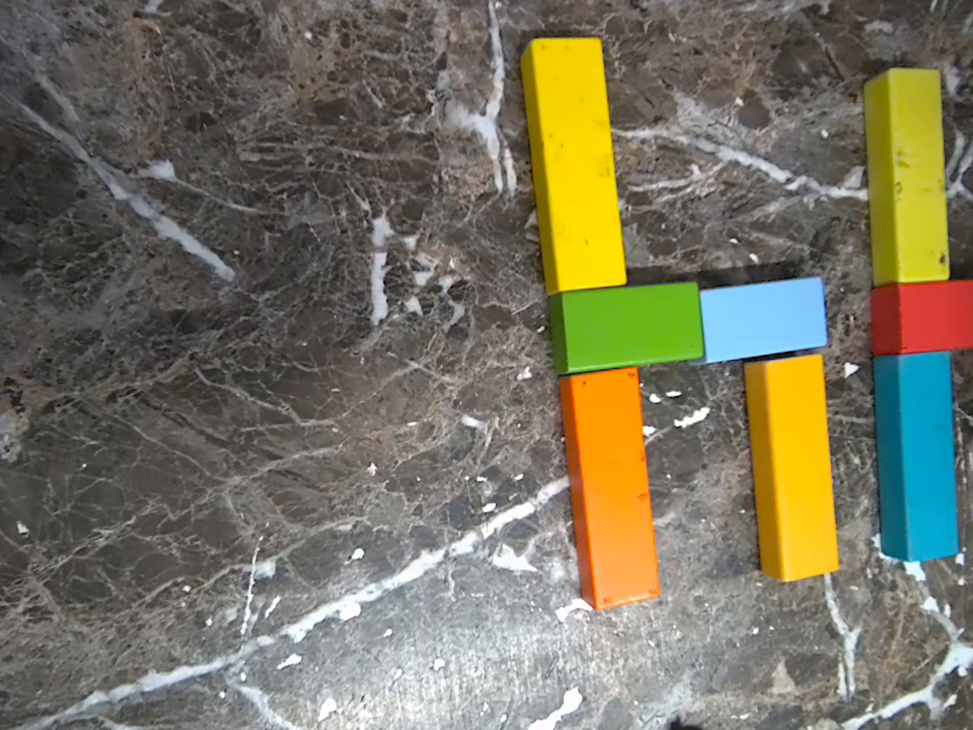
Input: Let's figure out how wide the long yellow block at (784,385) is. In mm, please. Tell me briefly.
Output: To grasp the long yellow block at (784,385), the gripper must open about 33 millimetres.
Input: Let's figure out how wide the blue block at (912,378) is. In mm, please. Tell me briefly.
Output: To grasp the blue block at (912,378), the gripper must open about 34 millimetres.
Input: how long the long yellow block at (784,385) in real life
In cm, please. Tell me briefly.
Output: The length of the long yellow block at (784,385) is about 9.0 centimetres.
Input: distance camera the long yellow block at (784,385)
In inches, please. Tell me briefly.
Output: The camera is separated from the long yellow block at (784,385) by 10.0 inches.
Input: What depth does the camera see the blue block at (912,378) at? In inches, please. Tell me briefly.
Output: The range from the camera to the blue block at (912,378) is 10.6 inches.
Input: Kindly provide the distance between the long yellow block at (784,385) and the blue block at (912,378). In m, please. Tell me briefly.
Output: The long yellow block at (784,385) and the blue block at (912,378) are 0.070 metres apart.
